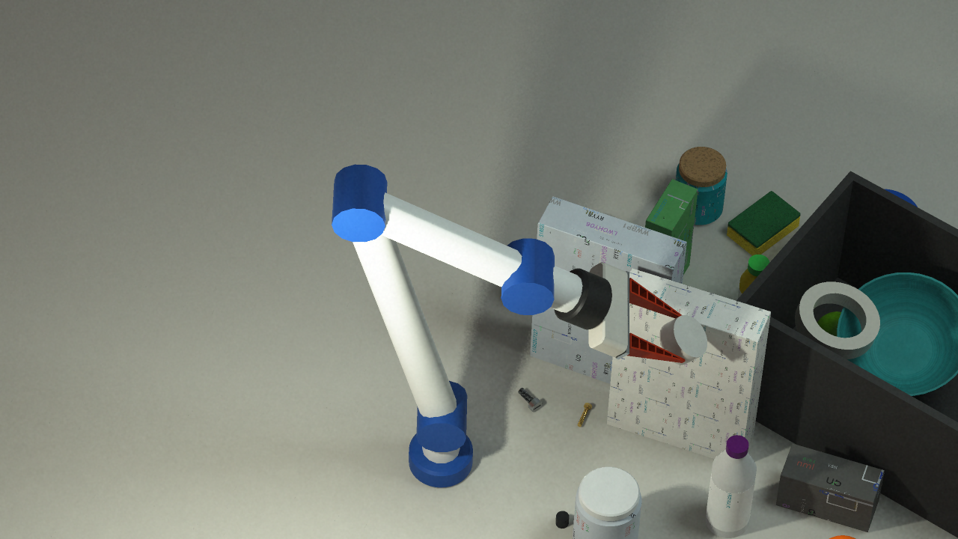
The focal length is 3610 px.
The jar at (x=706, y=180) sits 17.1 feet from the camera.
Relative to the camera, the cylinder at (x=684, y=338) sits at a depth of 15.7 feet.
Relative to the camera, pixel (x=156, y=130) sits at a depth of 17.7 feet.
Seen from the camera, pixel (x=546, y=66) lies at a depth of 18.0 feet.
Seen from the camera, the bottle at (x=731, y=489) lies at a depth of 16.0 feet.
The distance from the camera to pixel (x=448, y=310) is 17.0 feet.
